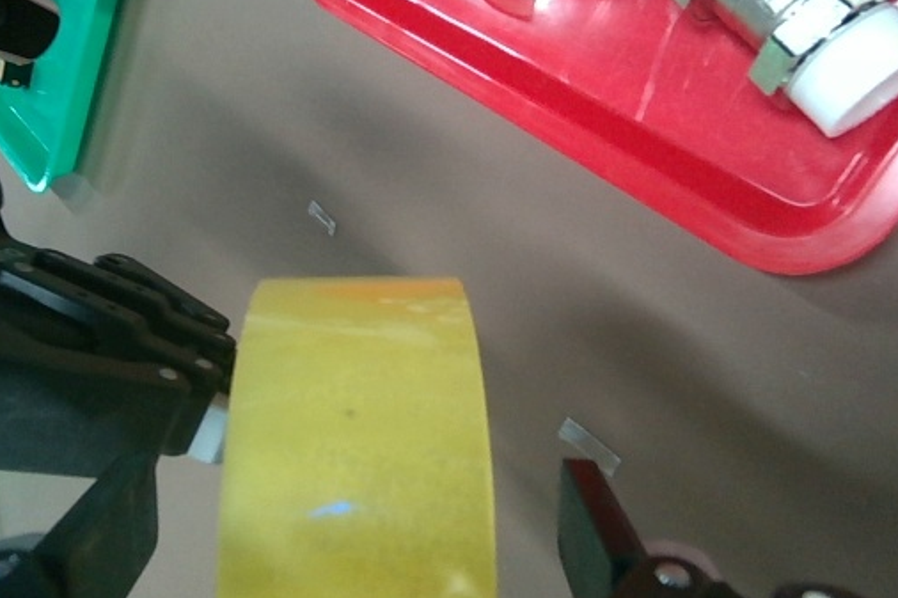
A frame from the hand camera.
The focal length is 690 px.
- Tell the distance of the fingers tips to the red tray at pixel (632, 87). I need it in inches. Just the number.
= 8.3
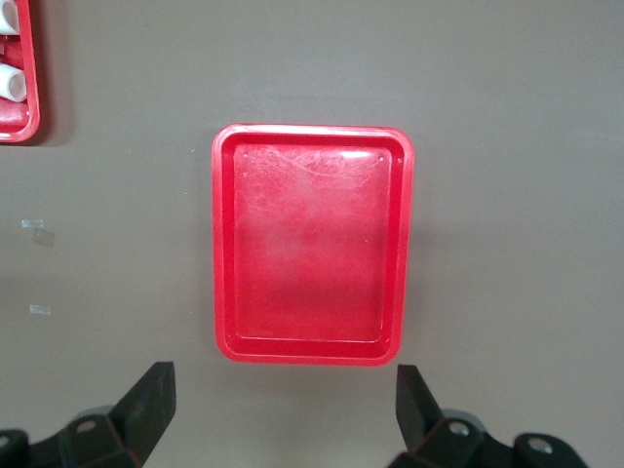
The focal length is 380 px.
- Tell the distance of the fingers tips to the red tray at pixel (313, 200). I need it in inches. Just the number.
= 15.0
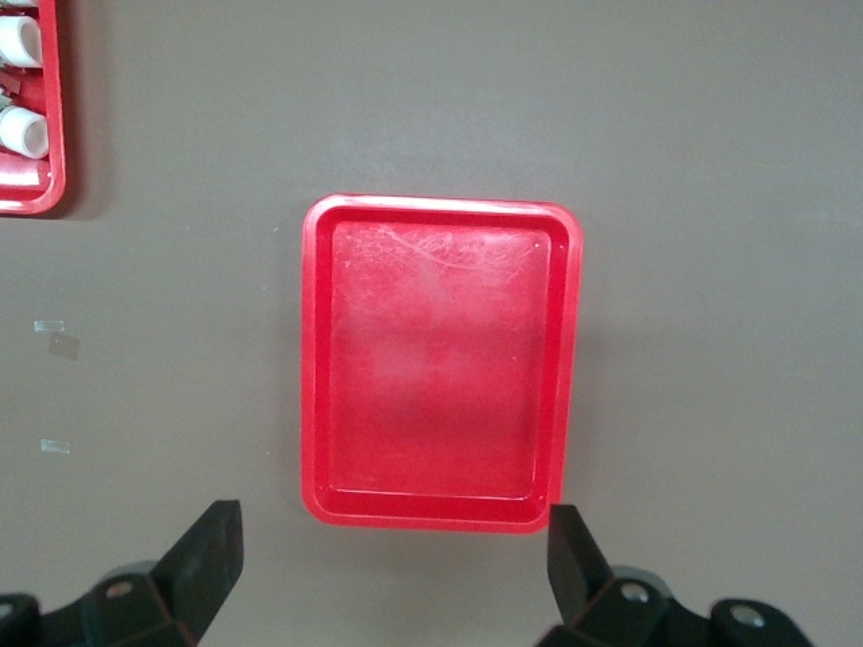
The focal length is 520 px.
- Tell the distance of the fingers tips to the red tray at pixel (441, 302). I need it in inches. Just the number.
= 14.7
